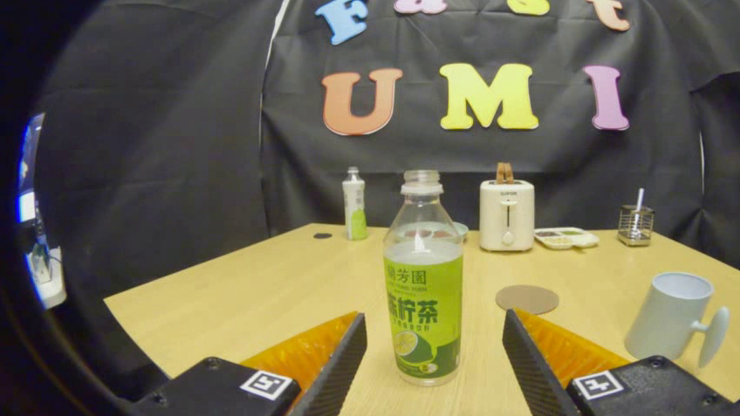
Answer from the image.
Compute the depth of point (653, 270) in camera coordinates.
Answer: approx. 0.298 metres
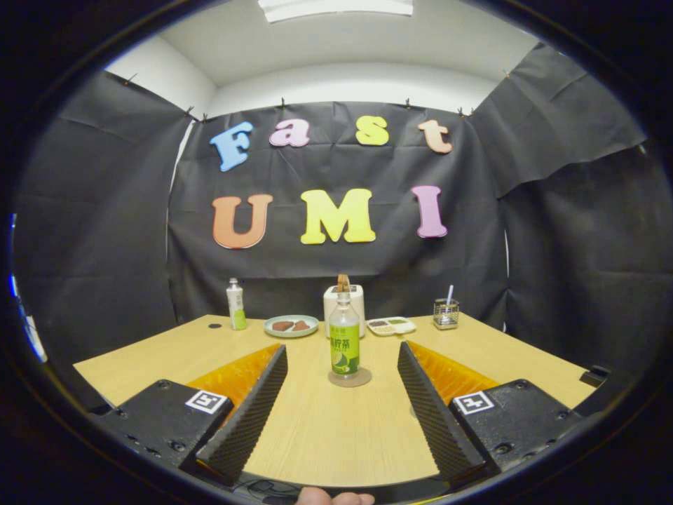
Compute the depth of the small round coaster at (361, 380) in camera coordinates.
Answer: approx. 0.376 metres
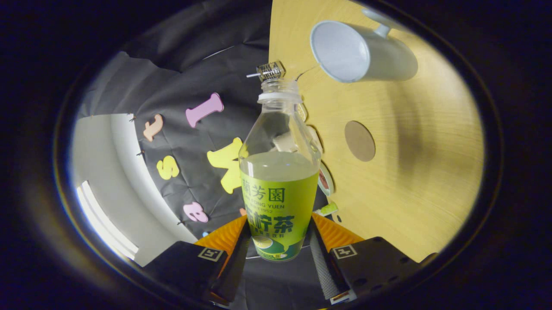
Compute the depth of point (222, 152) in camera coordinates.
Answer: approx. 0.879 metres
